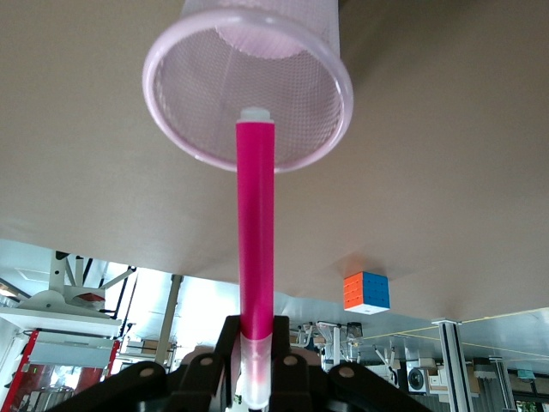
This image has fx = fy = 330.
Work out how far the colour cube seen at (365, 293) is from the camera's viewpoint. Approximately 58.4 centimetres.
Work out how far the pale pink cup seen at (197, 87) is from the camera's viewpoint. Approximately 16.7 centimetres.
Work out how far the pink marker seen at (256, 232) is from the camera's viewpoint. Approximately 12.9 centimetres.
